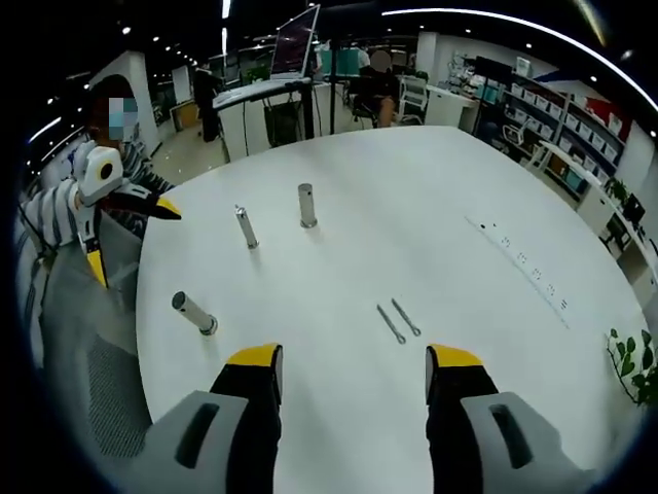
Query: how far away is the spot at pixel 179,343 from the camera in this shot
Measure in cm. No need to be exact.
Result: It's 19 cm away.
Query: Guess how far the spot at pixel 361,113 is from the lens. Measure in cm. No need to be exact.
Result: Approximately 196 cm.
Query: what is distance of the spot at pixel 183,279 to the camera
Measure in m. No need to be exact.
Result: Estimated at 0.25 m.
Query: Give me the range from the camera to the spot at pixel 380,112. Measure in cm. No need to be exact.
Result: About 183 cm from the camera.
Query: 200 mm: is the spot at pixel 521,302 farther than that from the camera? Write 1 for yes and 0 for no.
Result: 1
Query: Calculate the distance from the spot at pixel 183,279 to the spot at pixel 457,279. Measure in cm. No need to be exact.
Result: About 38 cm.
